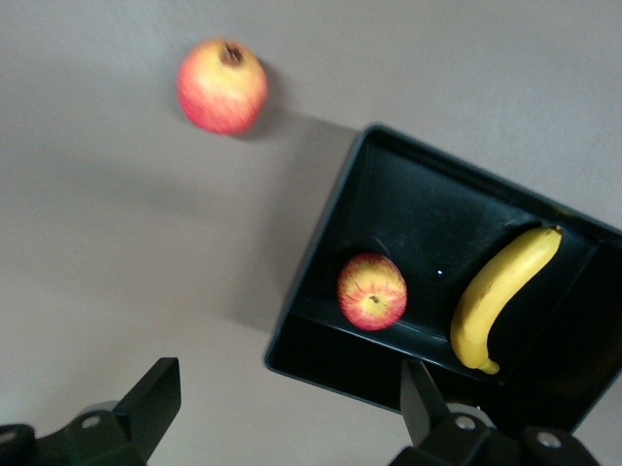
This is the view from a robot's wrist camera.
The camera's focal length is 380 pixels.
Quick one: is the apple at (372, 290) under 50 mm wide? no
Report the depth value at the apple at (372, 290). 366 mm
